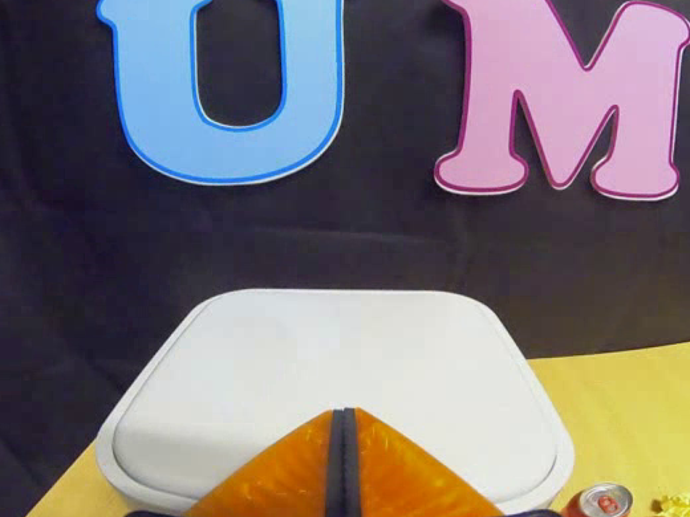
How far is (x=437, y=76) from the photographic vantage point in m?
0.442

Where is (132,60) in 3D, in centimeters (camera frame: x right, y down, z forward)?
(-26.9, -28.0, 43.1)

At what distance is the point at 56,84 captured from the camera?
451mm

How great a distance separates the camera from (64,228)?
1.836ft

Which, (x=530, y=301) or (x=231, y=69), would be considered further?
(x=530, y=301)

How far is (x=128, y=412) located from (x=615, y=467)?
1.770 feet

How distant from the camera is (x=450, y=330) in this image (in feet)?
0.809

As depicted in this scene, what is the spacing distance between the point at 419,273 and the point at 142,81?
46.3cm

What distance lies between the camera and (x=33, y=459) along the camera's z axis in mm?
611

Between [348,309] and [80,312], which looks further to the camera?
[80,312]

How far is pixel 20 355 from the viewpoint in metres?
0.590

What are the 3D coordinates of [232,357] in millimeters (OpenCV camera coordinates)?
(-60, 61, 217)

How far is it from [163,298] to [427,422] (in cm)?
54.2

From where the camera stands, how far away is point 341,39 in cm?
42.6

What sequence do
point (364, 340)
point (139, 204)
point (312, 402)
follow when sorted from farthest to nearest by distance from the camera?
point (139, 204) → point (364, 340) → point (312, 402)

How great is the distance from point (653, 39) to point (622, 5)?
6.4cm

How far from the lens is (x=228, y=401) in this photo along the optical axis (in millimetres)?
182
